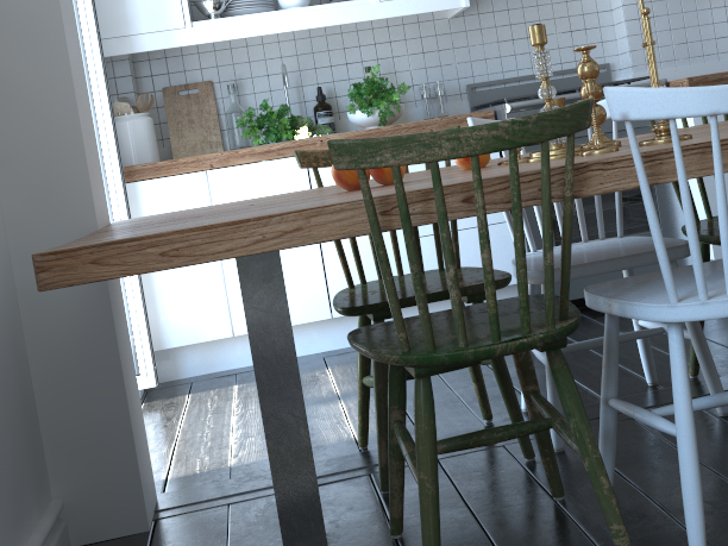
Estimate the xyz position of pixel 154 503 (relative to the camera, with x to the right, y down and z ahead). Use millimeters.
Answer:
(-515, 564, 2693)

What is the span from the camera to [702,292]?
1830 mm

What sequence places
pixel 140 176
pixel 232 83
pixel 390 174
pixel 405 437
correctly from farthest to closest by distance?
pixel 232 83 > pixel 140 176 > pixel 390 174 > pixel 405 437

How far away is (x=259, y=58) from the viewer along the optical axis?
4664 millimetres

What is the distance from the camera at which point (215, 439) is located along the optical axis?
3.28 m

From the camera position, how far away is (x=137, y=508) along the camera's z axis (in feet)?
8.33

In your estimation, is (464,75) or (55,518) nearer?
(55,518)

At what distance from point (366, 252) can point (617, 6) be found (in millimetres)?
1698

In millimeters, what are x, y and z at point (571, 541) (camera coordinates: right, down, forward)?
(397, 510, 2033)

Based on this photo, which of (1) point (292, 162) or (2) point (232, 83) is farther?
(2) point (232, 83)

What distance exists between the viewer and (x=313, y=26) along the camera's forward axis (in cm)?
431

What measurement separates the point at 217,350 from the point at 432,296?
2.02 m

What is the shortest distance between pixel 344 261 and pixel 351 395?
864 millimetres

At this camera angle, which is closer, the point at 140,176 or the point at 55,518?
the point at 55,518

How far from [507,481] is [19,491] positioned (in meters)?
1.05

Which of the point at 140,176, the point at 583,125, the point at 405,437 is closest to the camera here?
the point at 583,125

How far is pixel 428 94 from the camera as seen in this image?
470 cm

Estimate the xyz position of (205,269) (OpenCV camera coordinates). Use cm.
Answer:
(-63, -2, 423)

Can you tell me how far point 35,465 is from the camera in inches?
94.4

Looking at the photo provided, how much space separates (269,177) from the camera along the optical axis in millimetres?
4224

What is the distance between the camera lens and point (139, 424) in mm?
2656

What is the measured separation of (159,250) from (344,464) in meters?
1.18

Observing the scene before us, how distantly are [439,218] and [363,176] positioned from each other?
143 millimetres
